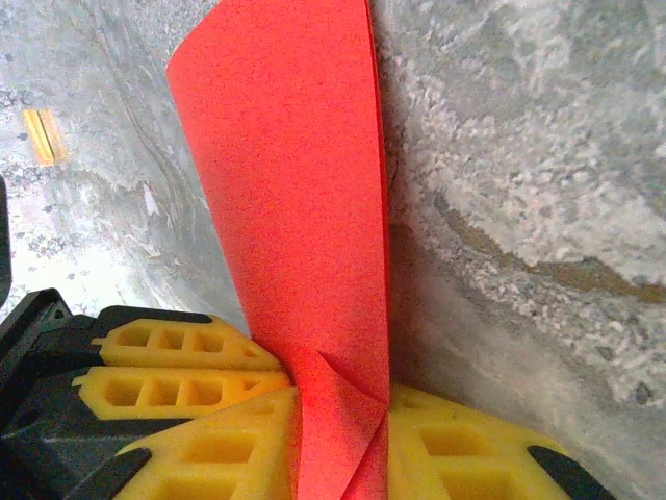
1. Range to the sheet near x=302, y=208 (centimetres)? Round it. Return JSON.
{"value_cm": 10}
2. Depth-wise, which is further back, the surface at x=528, y=228 or the surface at x=59, y=39? Return JSON.
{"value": "surface at x=59, y=39"}
3. how much deeper in the frame is the surface at x=160, y=374 than the surface at x=474, y=391
[centimetres] Round it. Return JSON.
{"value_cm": 4}
4. Straight-line distance, the sheet near x=302, y=208 to the surface at x=528, y=228 (centimetres)? Round it. Return JSON.
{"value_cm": 5}
